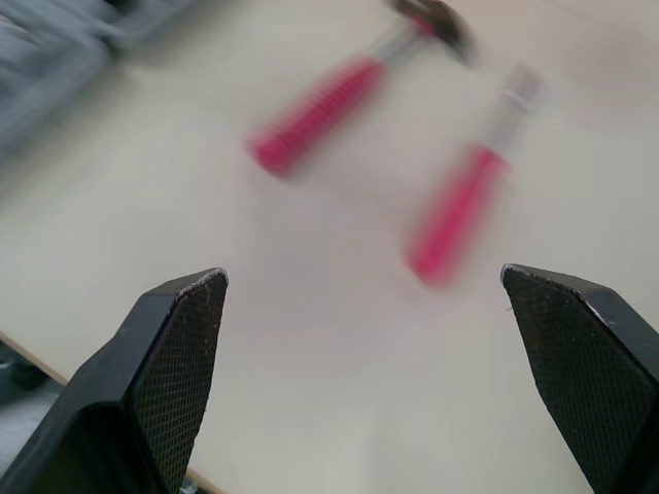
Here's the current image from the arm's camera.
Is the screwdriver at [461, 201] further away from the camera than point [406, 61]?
Nope.

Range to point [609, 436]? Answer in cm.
It's 6.4 cm away.

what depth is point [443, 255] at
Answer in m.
0.195 m.

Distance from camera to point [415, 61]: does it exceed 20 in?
Nope.

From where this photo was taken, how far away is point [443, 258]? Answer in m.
The depth is 0.194 m.

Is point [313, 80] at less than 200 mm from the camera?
Nope.

